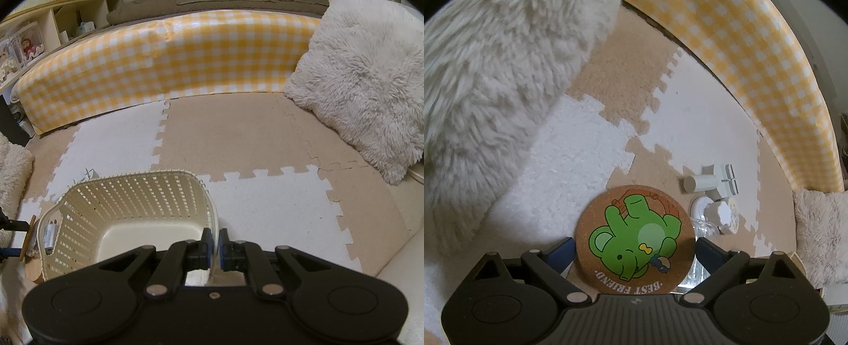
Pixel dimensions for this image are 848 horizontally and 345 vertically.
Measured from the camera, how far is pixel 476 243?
10.8 cm

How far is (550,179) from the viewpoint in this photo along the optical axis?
0.15 metres

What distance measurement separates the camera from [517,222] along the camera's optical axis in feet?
0.43

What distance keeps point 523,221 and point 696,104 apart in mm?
292

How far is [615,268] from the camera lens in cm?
13.5

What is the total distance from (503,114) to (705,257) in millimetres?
149

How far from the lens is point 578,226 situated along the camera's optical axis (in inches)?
5.55

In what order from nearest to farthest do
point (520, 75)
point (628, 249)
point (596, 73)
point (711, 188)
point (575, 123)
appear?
point (520, 75)
point (628, 249)
point (575, 123)
point (596, 73)
point (711, 188)

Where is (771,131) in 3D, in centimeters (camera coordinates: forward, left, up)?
(41.3, -36.1, 16.5)

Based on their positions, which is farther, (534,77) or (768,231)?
(768,231)

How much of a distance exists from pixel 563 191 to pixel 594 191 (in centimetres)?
2.7

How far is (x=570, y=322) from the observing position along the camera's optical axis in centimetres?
4.7

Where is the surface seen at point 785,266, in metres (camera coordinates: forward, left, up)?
(0.071, -0.073, -0.035)

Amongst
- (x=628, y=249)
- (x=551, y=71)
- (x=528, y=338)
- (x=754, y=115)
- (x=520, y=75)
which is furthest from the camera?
(x=754, y=115)

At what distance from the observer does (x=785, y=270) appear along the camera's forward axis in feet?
0.23

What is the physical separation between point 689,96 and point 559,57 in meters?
0.25

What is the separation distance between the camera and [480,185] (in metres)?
0.08

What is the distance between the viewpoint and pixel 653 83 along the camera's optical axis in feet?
0.80

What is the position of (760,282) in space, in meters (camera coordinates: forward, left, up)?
(0.061, -0.049, -0.035)

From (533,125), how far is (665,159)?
15.4 centimetres

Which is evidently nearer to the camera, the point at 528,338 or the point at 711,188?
the point at 528,338

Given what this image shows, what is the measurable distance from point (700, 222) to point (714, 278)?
15.4 centimetres

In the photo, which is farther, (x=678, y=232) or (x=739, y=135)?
(x=739, y=135)
